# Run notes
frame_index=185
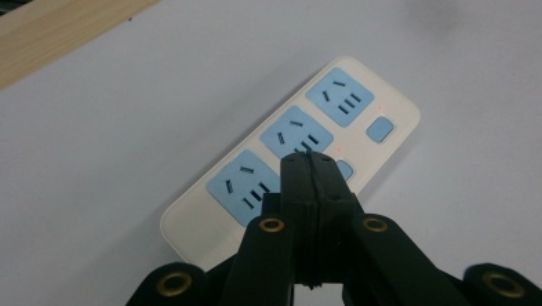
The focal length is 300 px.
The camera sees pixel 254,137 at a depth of 18.0 cm.
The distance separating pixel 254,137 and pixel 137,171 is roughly 8.5 cm.
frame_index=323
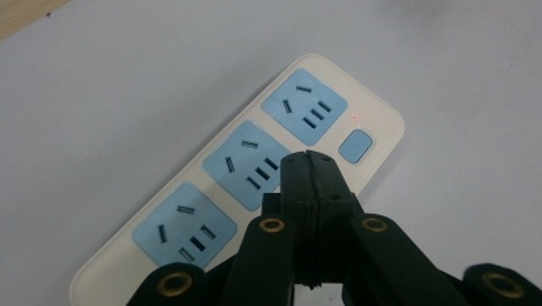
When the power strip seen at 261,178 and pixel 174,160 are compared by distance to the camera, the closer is the power strip seen at 261,178.
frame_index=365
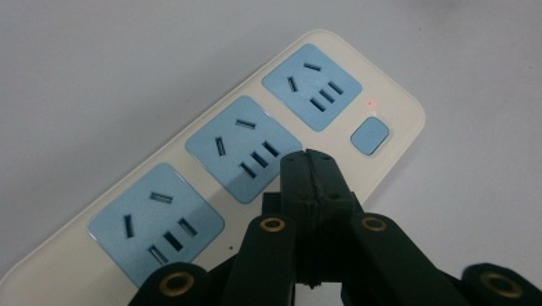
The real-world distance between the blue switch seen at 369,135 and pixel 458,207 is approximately 6.9 cm.
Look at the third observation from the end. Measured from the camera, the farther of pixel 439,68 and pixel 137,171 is pixel 439,68.
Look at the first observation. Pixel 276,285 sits 5.3 cm from the camera.
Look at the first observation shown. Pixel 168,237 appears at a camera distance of 15.8 cm.
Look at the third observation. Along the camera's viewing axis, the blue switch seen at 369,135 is 12.5 cm out.
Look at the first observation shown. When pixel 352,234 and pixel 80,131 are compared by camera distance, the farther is pixel 80,131.
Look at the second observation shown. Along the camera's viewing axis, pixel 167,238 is 12.8 cm out.
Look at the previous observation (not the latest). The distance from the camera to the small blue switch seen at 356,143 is 14.8 cm.
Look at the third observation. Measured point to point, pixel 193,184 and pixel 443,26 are 19.0 cm apart.
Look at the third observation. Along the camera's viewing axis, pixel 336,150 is 12.1 cm out.
